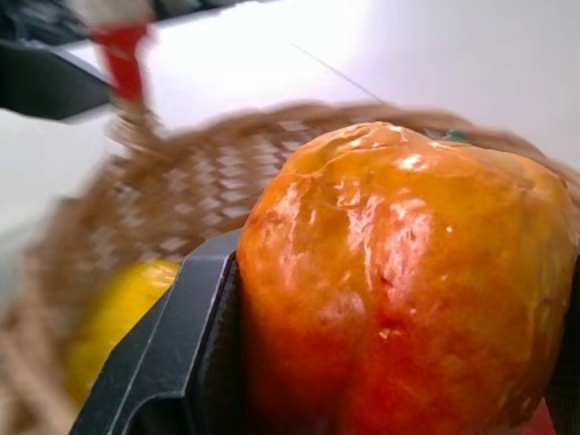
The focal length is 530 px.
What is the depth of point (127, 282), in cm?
20.8
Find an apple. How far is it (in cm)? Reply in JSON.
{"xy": [406, 330], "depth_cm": 6.3}
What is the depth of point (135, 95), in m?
0.194
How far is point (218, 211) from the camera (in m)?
0.252
